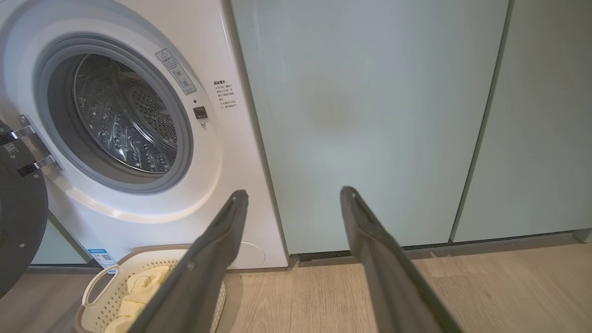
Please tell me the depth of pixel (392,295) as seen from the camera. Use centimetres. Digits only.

6.2

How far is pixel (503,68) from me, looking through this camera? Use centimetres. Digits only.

36.2

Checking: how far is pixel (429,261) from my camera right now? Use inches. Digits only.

24.6

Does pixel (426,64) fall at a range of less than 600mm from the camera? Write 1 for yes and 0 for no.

1

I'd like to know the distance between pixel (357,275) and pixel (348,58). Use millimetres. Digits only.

542

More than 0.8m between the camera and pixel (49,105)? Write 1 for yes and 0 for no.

0

